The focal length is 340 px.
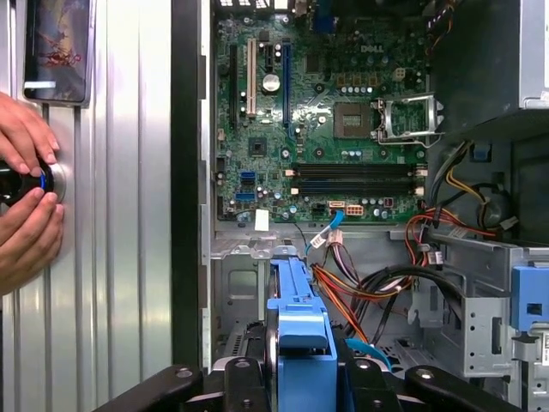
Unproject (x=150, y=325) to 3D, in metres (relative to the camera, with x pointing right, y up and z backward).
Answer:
(-0.153, -0.143, -0.418)

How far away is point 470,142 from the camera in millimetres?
379

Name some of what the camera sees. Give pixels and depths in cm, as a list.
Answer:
- round controller [39, 179]: 38.4 cm

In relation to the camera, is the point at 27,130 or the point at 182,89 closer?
the point at 182,89

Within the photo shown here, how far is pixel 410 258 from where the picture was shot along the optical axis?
15.98 inches

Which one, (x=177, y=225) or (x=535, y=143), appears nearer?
(x=177, y=225)

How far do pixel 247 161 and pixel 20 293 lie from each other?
32.8cm

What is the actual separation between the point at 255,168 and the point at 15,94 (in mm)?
310

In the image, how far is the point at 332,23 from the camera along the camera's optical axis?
1.272 feet

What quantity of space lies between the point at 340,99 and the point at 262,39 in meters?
0.11

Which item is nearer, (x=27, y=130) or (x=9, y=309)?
(x=27, y=130)

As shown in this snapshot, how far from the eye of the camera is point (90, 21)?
0.40m

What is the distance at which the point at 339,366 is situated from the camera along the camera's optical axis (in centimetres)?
11.9

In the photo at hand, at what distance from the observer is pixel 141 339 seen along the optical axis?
419 mm

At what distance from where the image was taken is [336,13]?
1.158ft

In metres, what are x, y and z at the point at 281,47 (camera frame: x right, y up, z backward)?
(0.008, 0.189, -0.393)

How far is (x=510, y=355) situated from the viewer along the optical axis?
0.25 m

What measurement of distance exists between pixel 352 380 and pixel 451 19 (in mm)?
386
